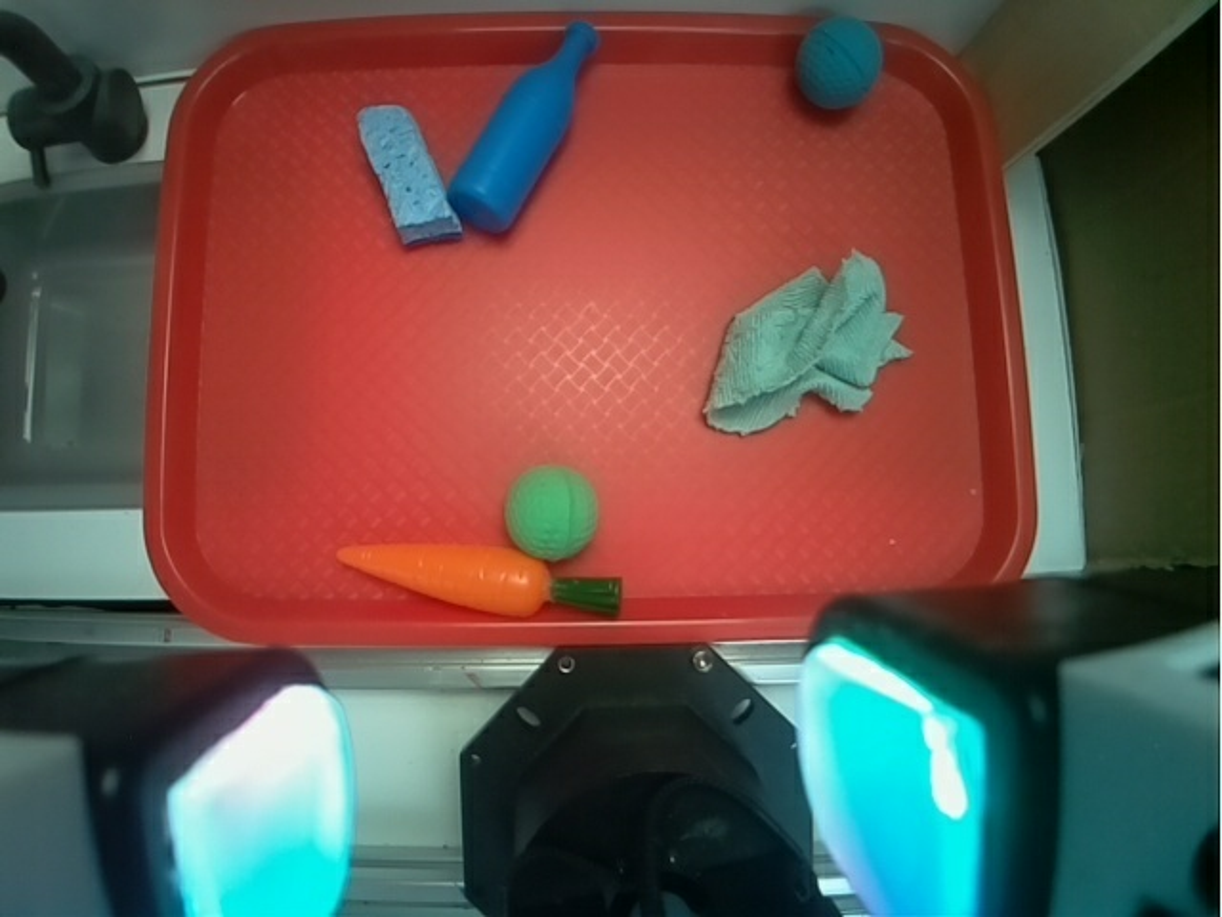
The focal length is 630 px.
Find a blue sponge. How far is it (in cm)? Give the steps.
Position in the image: (405, 170)
Endpoints: (381, 184), (434, 163)
Size in the image = √((434 − 381)² + (184 − 163)²) = 57 px
Actual size ≈ 2.7 cm
Distance = focal length × actual size / size in the image = 630 × 2.7 / 57 = 29.8 cm
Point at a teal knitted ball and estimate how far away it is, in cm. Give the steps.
Position in the image: (839, 60)
Endpoints: (797, 63), (883, 63)
Size in the image = 883 − 797 = 86 px
Actual size ≈ 4.1 cm
Distance = focal length × actual size / size in the image = 630 × 4.1 / 86 = 30.0 cm
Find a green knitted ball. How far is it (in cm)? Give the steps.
Position in the image: (552, 512)
Endpoints: (551, 467), (551, 562)
Size in the image = 562 − 467 = 95 px
Actual size ≈ 4.1 cm
Distance = focal length × actual size / size in the image = 630 × 4.1 / 95 = 27.2 cm
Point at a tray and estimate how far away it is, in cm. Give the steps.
Position in the image: (344, 423)
Endpoints: (153, 330), (1020, 330)
Size in the image = 1020 − 153 = 867 px
Actual size ≈ 40.9 cm
Distance = focal length × actual size / size in the image = 630 × 40.9 / 867 = 29.7 cm
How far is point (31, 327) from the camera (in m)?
0.303
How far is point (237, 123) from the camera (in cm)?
30.4
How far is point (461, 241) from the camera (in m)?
0.301
